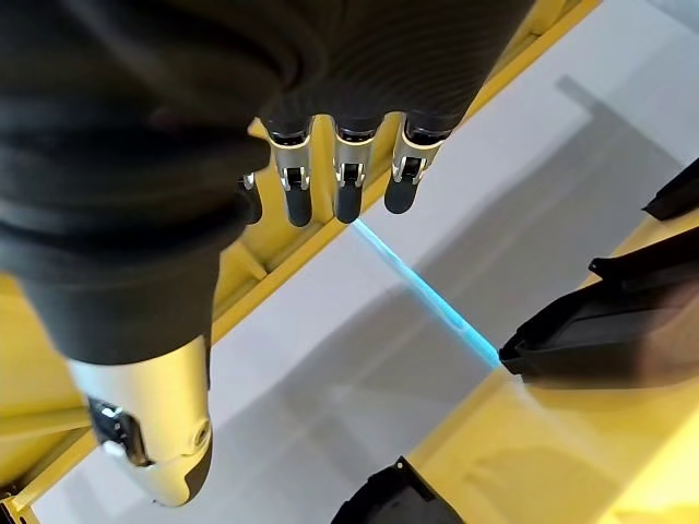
The range from the camera to the surface at [308, 421] is 69.2 cm.
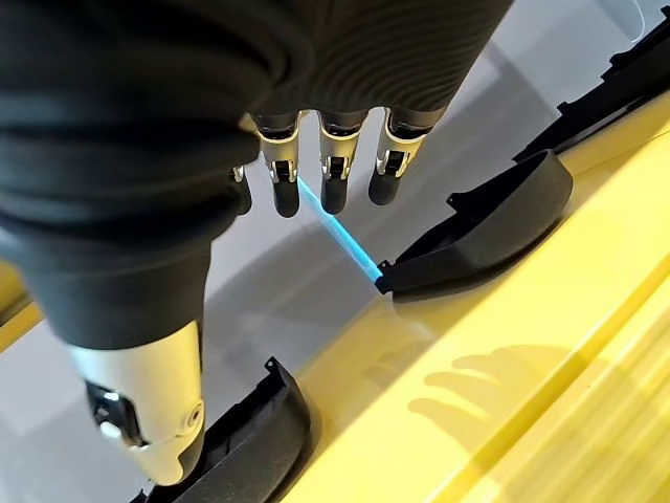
The range from the camera to the surface at [62, 215] is 5.0 cm.
